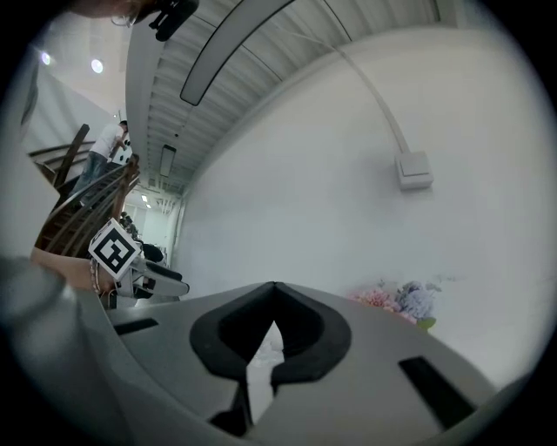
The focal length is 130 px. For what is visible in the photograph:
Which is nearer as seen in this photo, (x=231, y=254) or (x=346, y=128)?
(x=346, y=128)

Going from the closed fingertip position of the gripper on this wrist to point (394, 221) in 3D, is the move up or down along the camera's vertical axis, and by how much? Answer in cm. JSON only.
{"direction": "up", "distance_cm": 4.8}

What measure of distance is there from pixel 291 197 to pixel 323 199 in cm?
14.4

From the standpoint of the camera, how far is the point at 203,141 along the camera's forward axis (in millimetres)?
2059

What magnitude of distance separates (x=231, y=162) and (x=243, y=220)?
73.8 cm

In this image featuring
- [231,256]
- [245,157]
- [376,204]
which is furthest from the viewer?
[245,157]

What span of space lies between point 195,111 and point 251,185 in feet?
5.765

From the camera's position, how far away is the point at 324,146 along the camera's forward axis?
0.482m

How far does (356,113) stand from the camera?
39.8 centimetres

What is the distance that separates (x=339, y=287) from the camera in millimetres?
329

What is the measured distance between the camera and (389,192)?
292 millimetres

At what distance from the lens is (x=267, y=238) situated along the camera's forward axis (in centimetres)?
58.8

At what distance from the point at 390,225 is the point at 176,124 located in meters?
2.794

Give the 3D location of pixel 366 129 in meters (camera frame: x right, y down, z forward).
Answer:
(0.333, -0.329, 0.362)

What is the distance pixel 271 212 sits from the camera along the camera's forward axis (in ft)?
1.998

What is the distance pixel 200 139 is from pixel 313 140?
242.2 centimetres

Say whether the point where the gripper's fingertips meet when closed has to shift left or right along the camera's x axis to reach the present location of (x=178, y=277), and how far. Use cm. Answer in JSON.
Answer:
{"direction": "left", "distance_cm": 19.6}

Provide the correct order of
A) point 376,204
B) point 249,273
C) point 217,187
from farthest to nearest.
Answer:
point 217,187 > point 249,273 > point 376,204

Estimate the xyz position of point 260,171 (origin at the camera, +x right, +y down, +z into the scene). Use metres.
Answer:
(-0.090, -0.297, 0.768)

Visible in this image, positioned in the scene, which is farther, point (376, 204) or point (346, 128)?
point (346, 128)

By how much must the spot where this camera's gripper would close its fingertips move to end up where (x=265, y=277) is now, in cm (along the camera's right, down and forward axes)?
(-3.4, 19.8, 43.1)

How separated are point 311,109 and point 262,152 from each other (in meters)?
0.404

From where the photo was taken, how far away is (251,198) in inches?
30.22

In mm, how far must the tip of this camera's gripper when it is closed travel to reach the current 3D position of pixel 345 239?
328

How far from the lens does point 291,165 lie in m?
0.589

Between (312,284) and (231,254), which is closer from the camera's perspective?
(312,284)

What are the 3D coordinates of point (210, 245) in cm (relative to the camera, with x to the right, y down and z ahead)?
(-56.9, 22.3, 106.0)
